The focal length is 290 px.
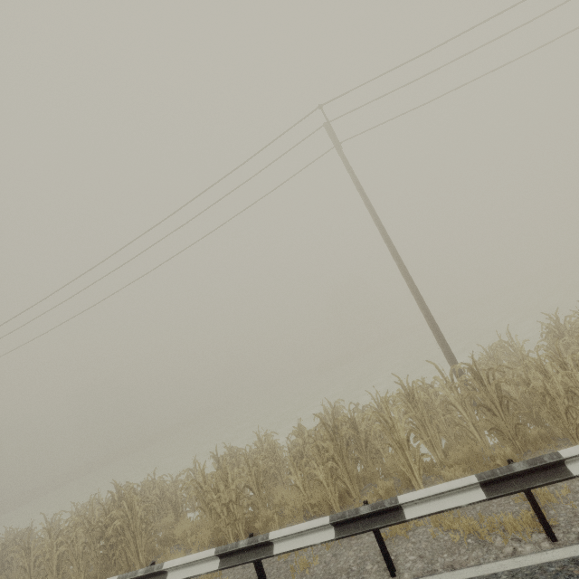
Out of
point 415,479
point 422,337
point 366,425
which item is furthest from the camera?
point 422,337

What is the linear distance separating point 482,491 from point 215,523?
19.8ft

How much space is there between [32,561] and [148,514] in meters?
3.89

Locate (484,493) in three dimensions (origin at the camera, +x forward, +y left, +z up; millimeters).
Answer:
(3617, -2436, -2549)

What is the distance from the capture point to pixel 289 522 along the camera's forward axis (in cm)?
652

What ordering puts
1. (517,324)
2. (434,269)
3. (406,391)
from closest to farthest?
(406,391) → (517,324) → (434,269)

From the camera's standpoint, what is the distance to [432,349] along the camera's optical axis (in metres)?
29.5

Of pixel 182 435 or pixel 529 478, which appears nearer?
pixel 529 478

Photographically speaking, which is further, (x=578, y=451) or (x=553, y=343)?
(x=553, y=343)

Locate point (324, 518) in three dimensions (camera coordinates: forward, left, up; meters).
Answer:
(4.15, -0.50, -3.29)

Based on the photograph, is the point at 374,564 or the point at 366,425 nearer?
the point at 374,564

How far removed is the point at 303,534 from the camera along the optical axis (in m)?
4.23

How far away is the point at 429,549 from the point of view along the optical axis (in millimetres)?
4207

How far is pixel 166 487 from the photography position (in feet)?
32.7
